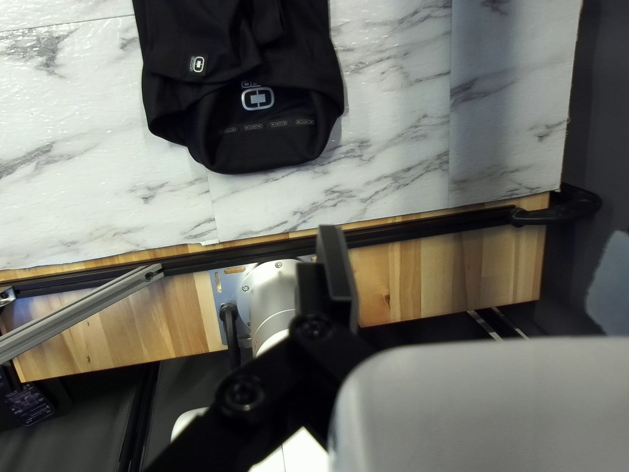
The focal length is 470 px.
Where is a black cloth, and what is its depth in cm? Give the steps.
Pixel: (243, 81)
Opposite edges: (142, 86), (338, 64)
Size in pixels = √((338 − 142)² + (86 − 64)²) = 197 px
Real size ≈ 21.4 cm
Distance from the camera = focal length × real size ÷ size in pixels = 470 × 21.4 ÷ 197 = 51.1 cm
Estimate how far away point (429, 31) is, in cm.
53.9
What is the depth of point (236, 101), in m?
0.530
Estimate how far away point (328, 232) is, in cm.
13.3
